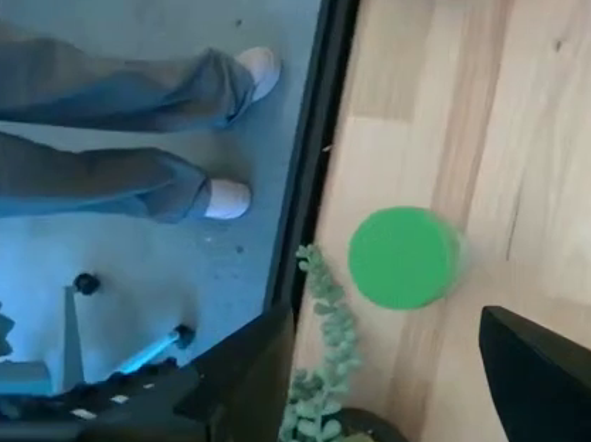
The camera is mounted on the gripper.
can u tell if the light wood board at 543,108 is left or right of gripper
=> right
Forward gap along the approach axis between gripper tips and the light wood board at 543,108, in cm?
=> 17.9
